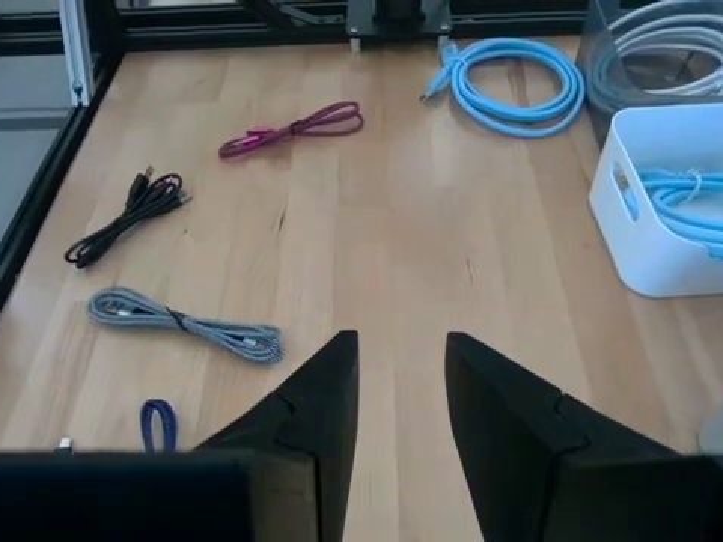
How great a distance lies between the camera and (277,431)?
63 mm

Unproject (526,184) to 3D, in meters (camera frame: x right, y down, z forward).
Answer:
(0.156, -0.082, 0.462)

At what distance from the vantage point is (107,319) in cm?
38.8

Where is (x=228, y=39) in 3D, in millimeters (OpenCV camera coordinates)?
(-167, -289, 608)

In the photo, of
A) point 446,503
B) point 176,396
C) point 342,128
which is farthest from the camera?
point 342,128

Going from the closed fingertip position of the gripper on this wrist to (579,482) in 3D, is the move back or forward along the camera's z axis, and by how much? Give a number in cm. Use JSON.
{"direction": "back", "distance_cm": 5.3}

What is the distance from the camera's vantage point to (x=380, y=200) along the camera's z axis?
45.8 centimetres

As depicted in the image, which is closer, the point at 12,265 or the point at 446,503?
the point at 446,503

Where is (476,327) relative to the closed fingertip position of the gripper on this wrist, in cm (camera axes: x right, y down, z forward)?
(7.9, 2.6, 27.2)

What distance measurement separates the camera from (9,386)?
37.0 cm

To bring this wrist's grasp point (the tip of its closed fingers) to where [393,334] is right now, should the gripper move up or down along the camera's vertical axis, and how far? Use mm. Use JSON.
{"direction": "down", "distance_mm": 32}

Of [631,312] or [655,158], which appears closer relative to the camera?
[631,312]

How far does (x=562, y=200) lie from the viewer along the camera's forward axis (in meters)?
0.449

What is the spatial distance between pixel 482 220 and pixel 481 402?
373 mm

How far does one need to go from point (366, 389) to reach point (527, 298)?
149mm

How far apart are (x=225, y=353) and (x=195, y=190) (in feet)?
0.601

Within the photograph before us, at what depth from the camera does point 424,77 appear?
1.843 ft

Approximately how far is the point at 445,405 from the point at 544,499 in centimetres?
29.4

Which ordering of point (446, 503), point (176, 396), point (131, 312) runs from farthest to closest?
point (131, 312) → point (176, 396) → point (446, 503)

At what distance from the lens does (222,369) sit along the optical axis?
1.215 feet

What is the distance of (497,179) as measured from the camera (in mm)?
468

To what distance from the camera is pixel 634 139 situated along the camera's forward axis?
0.410 meters

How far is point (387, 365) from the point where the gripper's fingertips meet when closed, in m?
0.263

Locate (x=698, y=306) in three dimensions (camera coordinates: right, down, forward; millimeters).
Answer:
(265, 28, 383)

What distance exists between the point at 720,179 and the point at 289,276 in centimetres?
37.4

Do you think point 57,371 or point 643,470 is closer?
point 643,470

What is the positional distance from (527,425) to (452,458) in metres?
0.283
